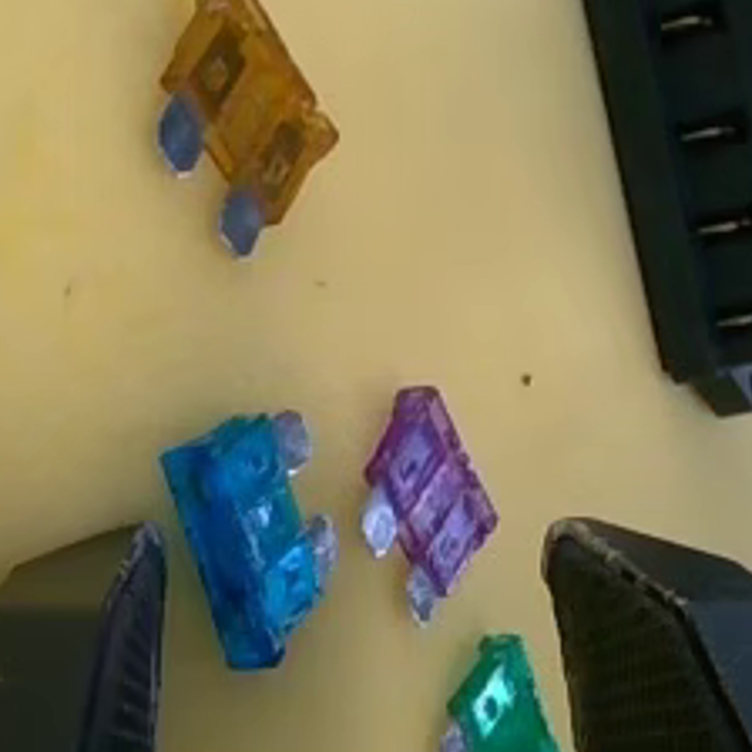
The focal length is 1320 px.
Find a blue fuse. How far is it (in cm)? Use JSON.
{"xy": [246, 542], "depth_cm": 10.5}
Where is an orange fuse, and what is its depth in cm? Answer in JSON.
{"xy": [246, 105], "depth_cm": 11.6}
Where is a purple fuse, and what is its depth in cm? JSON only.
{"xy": [424, 491], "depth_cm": 13.6}
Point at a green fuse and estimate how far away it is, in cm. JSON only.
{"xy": [508, 733], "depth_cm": 14.1}
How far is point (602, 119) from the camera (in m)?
0.21
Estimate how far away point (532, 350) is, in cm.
17.3
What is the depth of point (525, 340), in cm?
17.1
